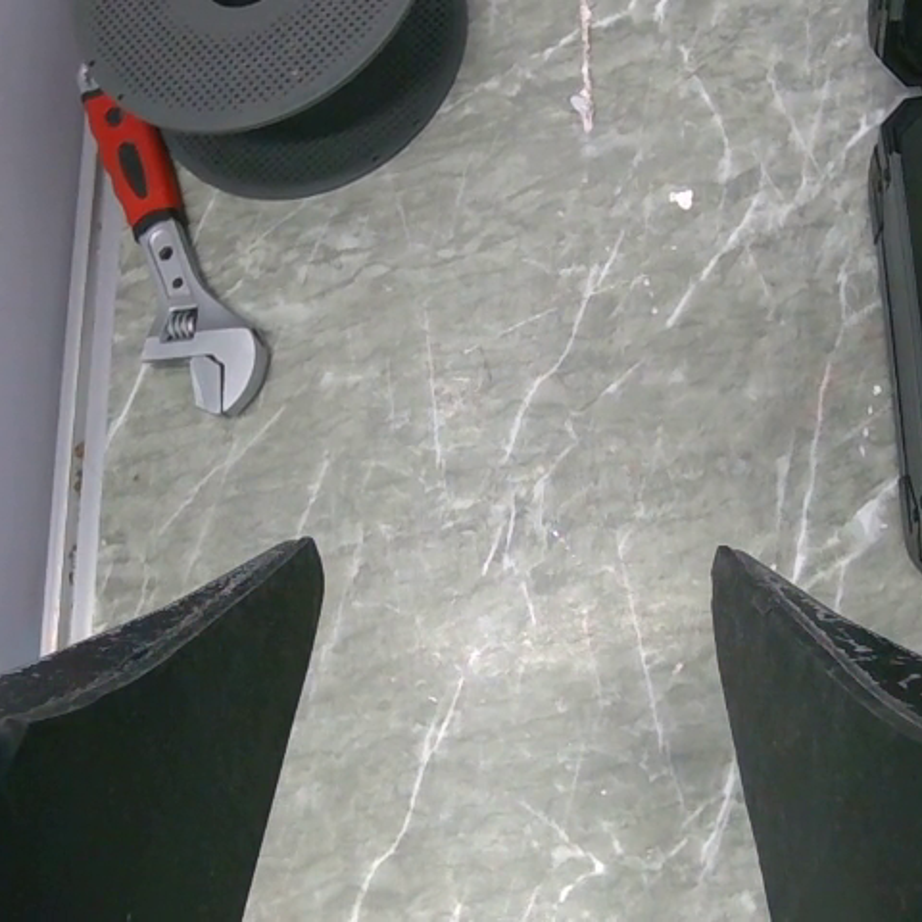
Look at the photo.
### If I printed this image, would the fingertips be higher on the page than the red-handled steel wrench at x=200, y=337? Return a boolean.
False

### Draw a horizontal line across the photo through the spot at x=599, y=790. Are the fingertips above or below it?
Above

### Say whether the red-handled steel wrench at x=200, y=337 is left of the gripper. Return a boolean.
True

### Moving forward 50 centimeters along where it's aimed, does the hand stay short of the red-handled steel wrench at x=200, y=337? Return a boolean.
False

